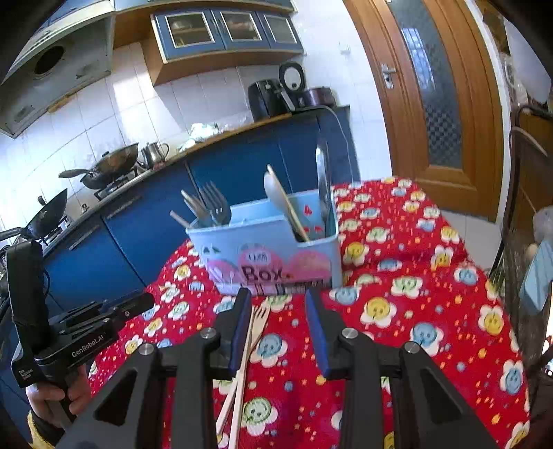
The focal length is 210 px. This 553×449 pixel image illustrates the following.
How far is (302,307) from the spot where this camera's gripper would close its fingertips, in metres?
0.12

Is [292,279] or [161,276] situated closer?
[292,279]

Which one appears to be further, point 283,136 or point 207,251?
point 283,136

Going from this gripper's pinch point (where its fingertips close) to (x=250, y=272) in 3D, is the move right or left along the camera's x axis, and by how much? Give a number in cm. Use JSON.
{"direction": "left", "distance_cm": 3.5}

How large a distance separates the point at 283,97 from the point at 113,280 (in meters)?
1.28

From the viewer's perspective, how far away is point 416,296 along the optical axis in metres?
0.19

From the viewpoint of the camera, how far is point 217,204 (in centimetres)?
22.9

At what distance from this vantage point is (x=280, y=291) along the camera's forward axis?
0.27 m

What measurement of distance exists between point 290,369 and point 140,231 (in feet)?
2.35

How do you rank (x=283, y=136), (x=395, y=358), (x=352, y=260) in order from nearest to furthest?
(x=395, y=358) < (x=352, y=260) < (x=283, y=136)

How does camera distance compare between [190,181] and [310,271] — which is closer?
[310,271]

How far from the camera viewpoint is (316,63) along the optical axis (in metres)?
1.18

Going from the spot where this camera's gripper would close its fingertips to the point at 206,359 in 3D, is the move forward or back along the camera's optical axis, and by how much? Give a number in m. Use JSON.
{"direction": "back", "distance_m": 0.065}

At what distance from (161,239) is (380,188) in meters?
0.74

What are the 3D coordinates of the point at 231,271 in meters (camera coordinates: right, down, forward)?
(-0.059, 0.042, 0.270)

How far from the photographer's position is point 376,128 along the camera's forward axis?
123.9 cm

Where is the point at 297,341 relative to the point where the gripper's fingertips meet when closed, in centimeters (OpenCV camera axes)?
(2.0, 6.9, 7.2)

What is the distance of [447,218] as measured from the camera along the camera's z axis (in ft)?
3.56

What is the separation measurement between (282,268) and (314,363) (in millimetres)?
116

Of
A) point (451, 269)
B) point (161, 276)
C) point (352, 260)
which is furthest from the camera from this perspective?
point (161, 276)

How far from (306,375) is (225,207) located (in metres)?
0.20

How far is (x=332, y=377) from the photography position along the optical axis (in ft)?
0.21

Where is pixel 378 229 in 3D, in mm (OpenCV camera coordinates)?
(163, -16, 313)

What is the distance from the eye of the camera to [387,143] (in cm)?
124.9

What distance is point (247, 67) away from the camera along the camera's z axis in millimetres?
1208

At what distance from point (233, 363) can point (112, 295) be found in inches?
32.90

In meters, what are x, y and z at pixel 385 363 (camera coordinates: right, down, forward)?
(0.041, 0.047, 0.063)
